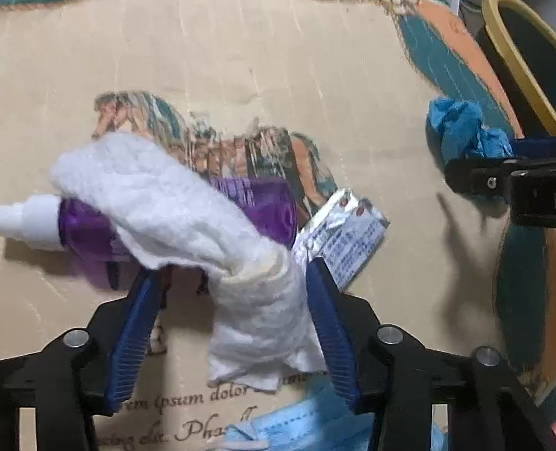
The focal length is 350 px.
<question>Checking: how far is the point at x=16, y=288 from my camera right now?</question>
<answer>4.5 inches.</answer>
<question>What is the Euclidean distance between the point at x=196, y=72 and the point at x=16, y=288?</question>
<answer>5.5 inches.</answer>
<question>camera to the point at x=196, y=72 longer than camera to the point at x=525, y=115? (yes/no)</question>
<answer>No.</answer>
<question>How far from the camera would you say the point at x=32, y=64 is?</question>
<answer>5.5 inches.</answer>
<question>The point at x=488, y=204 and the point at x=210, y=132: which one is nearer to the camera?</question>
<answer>The point at x=210, y=132.</answer>
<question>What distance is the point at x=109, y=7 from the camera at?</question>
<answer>6.3 inches.</answer>
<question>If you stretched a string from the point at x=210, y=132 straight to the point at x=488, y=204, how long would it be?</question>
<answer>6.9 inches.</answer>
